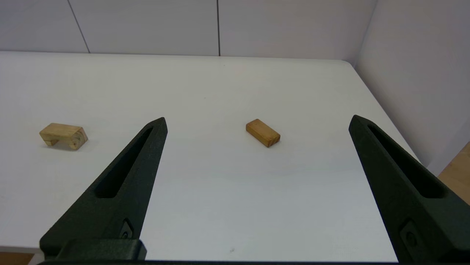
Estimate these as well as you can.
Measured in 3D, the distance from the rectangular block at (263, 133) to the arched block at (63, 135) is 14 inches.
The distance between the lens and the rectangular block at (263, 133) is 17 inches.
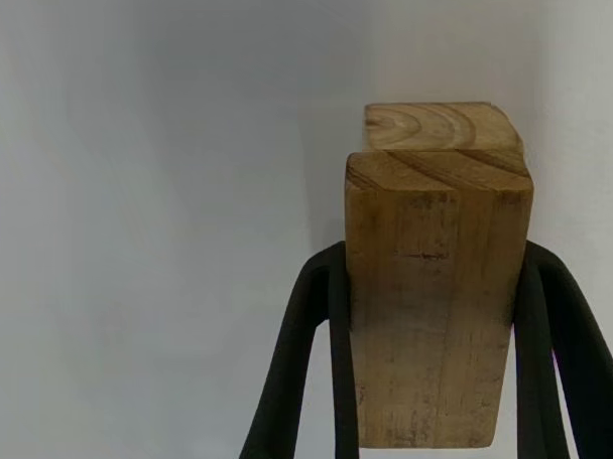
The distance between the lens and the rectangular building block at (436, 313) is 5 inches.
